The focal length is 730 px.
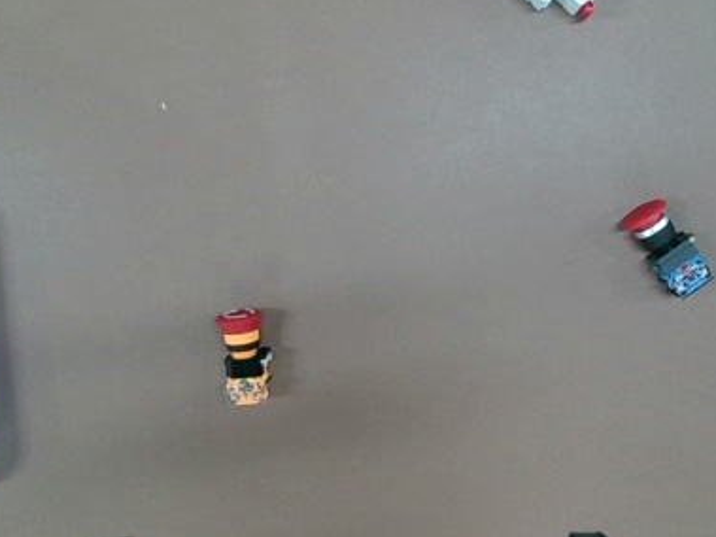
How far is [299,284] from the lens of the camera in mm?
634

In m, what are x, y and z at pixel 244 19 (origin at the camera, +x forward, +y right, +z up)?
(0.613, -0.093, 0.205)

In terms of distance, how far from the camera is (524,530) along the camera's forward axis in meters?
0.64

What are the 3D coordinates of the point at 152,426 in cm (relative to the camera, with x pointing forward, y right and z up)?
(66.2, -18.3, -14.1)

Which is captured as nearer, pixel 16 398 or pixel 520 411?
pixel 520 411

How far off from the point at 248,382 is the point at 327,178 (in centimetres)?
18.4

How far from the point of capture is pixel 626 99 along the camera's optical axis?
589 millimetres

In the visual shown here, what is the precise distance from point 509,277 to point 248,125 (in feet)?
0.83

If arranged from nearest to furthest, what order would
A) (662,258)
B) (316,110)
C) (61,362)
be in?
(662,258), (316,110), (61,362)

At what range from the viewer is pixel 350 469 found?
2.126 ft

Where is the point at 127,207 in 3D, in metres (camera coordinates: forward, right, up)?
(0.641, -0.197, 0.053)

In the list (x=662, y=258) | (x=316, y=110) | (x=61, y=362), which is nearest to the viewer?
(x=662, y=258)

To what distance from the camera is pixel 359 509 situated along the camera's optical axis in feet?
2.14

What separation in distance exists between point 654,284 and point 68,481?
1.802ft

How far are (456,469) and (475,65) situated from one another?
34.7 cm

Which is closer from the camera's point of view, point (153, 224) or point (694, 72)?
point (694, 72)

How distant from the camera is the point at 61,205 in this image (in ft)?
2.12

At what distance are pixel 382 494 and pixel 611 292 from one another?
267 mm

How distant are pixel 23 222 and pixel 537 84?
1.494ft

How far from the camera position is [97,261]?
2.131ft

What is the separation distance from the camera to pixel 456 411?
2.075ft

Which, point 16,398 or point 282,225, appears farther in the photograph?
point 16,398

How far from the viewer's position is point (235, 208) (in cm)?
63.2
